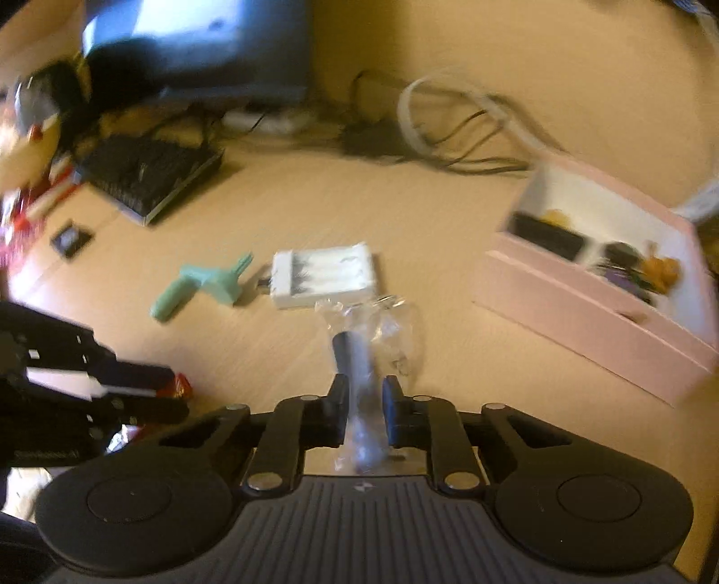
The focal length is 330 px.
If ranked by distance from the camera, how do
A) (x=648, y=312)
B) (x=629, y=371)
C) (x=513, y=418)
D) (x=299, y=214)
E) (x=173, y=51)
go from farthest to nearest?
1. (x=173, y=51)
2. (x=299, y=214)
3. (x=629, y=371)
4. (x=648, y=312)
5. (x=513, y=418)

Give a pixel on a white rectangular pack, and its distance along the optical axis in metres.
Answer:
(326,276), 0.254 metres

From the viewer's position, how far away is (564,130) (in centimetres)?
31.1

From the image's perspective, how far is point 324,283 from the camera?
0.250m

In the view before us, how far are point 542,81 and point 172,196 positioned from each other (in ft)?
1.524

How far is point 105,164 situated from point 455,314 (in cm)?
61.0

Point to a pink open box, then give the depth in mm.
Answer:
(584,314), 188 mm

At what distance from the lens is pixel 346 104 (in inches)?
18.06

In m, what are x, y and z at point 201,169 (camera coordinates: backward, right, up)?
(-0.364, -0.201, 0.171)

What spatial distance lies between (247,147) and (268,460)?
51.1cm

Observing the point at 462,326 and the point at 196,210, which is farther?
the point at 196,210

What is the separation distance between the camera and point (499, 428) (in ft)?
0.247

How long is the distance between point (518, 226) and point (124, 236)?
421mm

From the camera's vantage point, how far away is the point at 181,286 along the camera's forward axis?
0.838 ft

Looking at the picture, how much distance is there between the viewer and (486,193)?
352 millimetres

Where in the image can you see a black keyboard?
[148,179]

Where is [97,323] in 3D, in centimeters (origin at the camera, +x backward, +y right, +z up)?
(-24.8, -25.2, -1.7)

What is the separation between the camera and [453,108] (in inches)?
14.94

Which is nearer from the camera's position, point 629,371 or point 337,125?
point 629,371

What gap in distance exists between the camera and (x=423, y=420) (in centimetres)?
9.0

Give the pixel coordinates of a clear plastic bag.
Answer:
(356,351)
